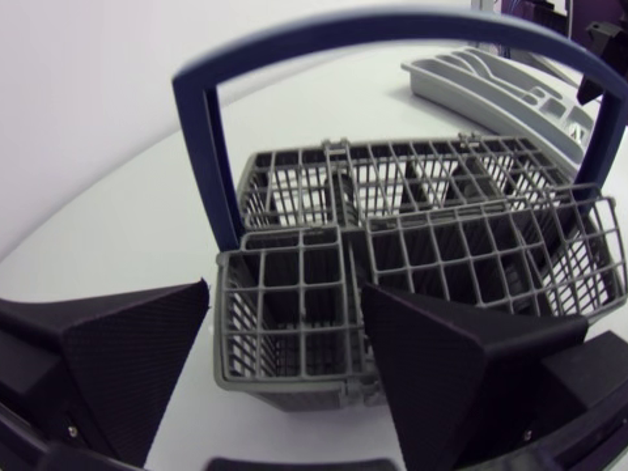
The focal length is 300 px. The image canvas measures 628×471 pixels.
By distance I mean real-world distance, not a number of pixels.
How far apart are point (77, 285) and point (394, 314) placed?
1.214 feet

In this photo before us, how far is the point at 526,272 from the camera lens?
117 millimetres

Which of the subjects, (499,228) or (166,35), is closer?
(499,228)

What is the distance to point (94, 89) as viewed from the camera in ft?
1.099

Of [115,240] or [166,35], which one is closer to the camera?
[115,240]

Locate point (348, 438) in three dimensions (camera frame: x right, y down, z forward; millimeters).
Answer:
(26, 148, 177)

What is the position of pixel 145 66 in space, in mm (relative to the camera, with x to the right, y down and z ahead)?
(-279, -278, 376)

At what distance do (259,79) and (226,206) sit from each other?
540 mm

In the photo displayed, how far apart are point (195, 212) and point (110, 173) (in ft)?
0.799

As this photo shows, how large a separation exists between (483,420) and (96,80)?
1.794 feet

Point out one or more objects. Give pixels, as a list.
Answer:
- cutlery basket (457, 249)

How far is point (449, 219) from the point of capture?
137 mm

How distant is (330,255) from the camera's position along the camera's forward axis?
0.466ft

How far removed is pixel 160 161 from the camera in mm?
416

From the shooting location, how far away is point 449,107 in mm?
434

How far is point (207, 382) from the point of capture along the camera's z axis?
0.211 metres

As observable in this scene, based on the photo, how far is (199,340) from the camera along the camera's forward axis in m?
0.234

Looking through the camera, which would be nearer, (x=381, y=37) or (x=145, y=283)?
(x=381, y=37)
